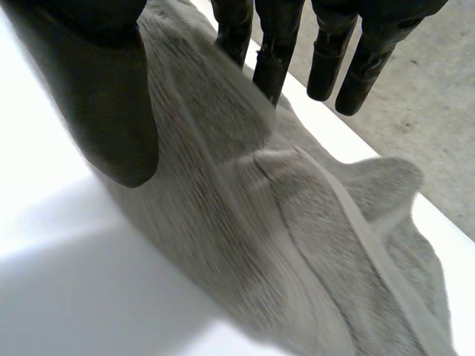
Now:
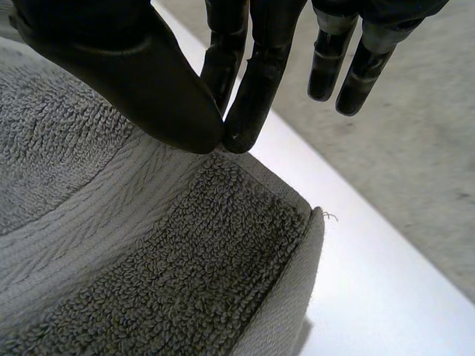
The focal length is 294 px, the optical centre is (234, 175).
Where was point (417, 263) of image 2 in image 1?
[472, 248]
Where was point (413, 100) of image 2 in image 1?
[472, 104]
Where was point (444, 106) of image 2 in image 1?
out of view
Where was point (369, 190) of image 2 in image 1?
[424, 184]
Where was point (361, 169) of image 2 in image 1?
[417, 165]
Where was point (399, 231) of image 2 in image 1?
[452, 220]
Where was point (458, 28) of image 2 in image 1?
out of view
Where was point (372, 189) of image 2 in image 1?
[427, 183]
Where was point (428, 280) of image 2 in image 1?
out of view
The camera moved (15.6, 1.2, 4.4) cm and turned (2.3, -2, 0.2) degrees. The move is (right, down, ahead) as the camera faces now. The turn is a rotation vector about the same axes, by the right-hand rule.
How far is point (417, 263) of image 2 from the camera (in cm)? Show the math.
In image 1: (472, 248)
Lens distortion: small
Without the rotation = (472, 248) rotated by (-2.3, 2, -0.2) degrees = (493, 262)
Disparity in x = 493 − 417 = 76 px
Pixels from centre = 493 − 234 = 259 px
Depth = (focal length × move right − pixels from centre × move ahead) ÷ disparity = (294 × 15.6 − 259 × 4.4) ÷ 76 = (4586.4 − 1139.6) ÷ 76 = 3446.8 ÷ 76 = 45.4 cm
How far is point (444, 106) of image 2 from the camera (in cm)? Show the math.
In image 1: out of view, so can't triangulate
Depth ≈ 43.3 cm
